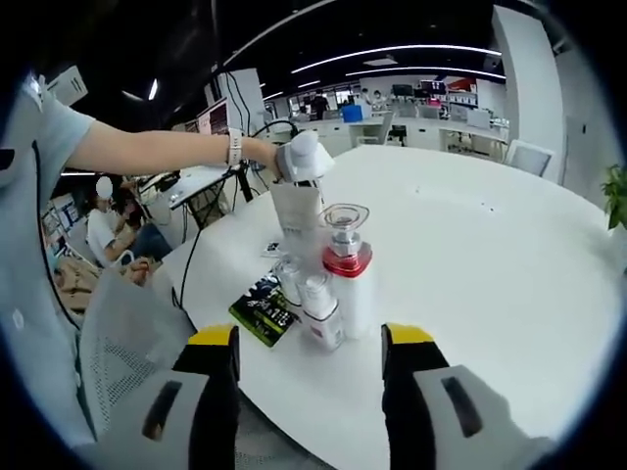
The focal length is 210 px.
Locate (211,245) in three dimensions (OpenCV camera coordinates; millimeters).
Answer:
(-262, 26, 497)

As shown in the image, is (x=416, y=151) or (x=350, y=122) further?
(x=350, y=122)

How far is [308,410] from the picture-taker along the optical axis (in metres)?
0.164

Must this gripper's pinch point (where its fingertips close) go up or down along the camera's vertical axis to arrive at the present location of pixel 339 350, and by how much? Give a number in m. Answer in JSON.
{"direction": "down", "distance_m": 0.085}

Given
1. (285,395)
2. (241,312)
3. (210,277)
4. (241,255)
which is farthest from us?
(241,255)

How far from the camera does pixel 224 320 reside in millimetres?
290

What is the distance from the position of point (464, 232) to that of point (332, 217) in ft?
1.143

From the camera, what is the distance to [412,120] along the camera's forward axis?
7.440ft

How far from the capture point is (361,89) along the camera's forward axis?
4.431 metres

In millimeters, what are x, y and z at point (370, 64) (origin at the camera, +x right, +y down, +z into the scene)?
(1573, -4545, 3904)

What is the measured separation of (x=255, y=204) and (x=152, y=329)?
0.506 m

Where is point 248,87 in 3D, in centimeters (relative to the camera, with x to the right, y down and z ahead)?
(-135.7, -318.1, 346.4)

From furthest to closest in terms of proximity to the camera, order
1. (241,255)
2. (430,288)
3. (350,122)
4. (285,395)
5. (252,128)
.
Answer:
(252,128) → (350,122) → (241,255) → (430,288) → (285,395)

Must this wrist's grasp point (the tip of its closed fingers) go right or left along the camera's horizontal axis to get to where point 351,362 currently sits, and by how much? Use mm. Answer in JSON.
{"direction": "right", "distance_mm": 35}

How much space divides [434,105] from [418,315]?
15.674 ft

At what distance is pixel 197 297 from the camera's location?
34.5 cm

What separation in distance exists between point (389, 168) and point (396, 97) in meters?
4.674

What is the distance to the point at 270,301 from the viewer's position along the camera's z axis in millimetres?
307

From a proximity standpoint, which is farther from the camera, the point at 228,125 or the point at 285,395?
the point at 228,125

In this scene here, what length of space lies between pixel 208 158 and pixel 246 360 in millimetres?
304

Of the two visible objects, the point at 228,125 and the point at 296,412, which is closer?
the point at 296,412

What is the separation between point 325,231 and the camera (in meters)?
0.169

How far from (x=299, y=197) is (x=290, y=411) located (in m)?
0.226

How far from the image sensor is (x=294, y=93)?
4686 millimetres

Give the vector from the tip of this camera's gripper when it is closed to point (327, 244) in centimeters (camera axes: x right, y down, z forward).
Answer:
(0.3, -4.8, 5.2)

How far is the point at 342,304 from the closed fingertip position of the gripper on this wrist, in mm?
63

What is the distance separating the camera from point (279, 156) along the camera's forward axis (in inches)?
12.46
